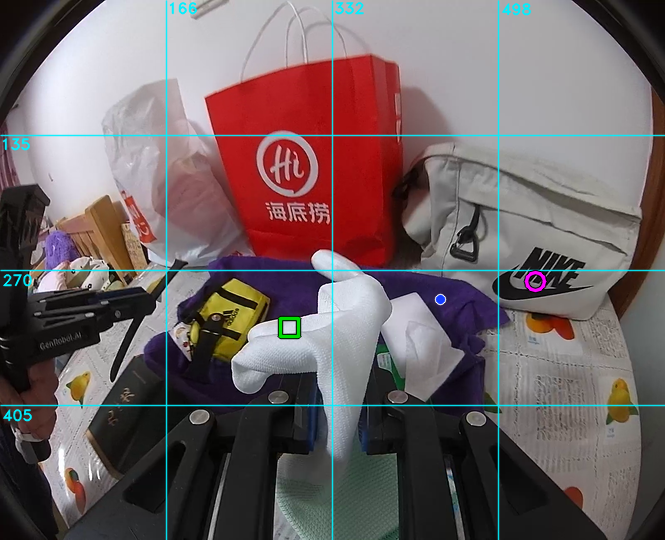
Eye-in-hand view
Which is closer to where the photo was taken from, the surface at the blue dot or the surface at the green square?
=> the surface at the green square
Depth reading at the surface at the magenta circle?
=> 22.6cm
